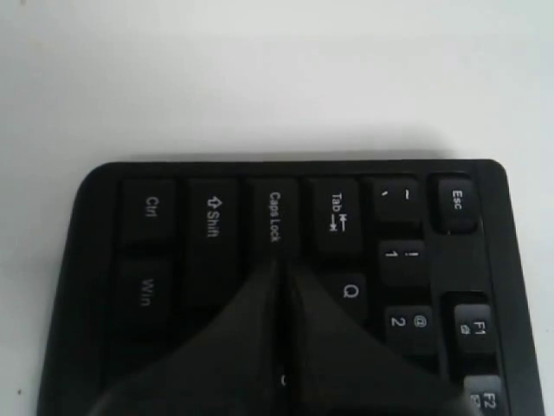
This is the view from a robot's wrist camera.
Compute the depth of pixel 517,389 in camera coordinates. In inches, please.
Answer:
~5 in
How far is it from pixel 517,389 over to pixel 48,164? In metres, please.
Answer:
~0.17 m
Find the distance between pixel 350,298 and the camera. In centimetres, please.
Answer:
~13 cm
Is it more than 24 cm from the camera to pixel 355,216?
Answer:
no
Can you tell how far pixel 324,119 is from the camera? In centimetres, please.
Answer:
~16 cm
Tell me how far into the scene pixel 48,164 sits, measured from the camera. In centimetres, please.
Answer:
~15 cm
